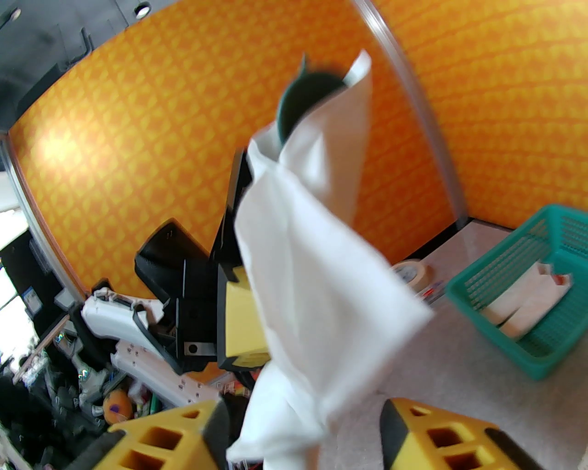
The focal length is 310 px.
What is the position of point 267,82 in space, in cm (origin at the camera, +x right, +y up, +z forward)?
(-7.5, 39.9, 63.8)

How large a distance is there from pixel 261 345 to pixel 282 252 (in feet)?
0.189

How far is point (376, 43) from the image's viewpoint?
2.184 feet

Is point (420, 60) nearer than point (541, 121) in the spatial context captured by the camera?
No

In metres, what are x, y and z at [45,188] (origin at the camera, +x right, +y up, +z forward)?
(-0.629, 0.161, 0.542)

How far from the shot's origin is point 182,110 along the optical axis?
607 millimetres

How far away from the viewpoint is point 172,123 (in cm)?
60.9

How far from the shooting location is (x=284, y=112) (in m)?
0.103

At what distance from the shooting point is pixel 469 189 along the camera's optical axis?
77.1cm

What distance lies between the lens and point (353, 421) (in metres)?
0.467

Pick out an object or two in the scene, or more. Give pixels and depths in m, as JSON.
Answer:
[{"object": "rounded spoon bowl", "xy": [301, 98], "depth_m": 0.102}]

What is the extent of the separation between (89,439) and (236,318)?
3.273 m

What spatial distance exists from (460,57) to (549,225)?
41.9 centimetres

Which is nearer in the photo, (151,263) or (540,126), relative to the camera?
(151,263)

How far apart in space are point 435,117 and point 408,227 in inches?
12.81

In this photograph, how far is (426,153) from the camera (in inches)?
30.83

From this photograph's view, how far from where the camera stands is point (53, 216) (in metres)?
0.566

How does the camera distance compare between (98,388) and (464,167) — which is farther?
(98,388)
